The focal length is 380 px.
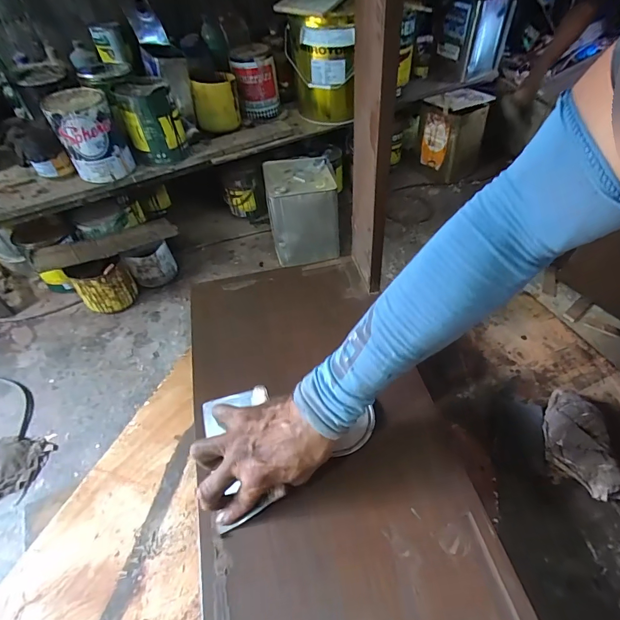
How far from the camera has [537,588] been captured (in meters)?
0.413

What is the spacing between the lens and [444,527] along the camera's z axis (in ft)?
1.240

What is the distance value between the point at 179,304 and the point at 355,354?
120.6cm

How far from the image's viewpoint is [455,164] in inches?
70.90

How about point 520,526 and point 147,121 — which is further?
point 147,121

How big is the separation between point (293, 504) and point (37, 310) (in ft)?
4.657

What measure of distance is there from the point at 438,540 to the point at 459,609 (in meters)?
0.060

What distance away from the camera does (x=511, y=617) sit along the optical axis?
1.050 ft

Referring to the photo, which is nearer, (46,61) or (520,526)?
(520,526)

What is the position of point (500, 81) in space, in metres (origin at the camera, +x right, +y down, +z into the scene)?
(1.067, -1.260, 2.116)

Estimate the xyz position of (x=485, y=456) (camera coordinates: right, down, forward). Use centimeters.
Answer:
(26.3, 21.8, 52.9)

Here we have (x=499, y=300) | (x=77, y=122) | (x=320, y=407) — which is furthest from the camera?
(x=77, y=122)

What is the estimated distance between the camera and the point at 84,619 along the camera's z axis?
44.4cm

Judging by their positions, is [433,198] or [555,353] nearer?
[555,353]

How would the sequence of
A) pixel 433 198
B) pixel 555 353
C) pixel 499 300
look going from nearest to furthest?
pixel 499 300 < pixel 555 353 < pixel 433 198

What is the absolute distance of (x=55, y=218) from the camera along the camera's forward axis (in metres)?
1.436

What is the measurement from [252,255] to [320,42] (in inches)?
30.71

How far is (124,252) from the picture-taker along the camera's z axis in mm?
1390

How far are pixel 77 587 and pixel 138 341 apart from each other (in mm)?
926

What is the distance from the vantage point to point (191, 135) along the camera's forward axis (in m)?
1.425

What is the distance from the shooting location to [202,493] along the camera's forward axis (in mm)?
371

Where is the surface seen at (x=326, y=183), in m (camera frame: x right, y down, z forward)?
(0.071, -0.443, 1.404)

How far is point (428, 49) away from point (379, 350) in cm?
248.2
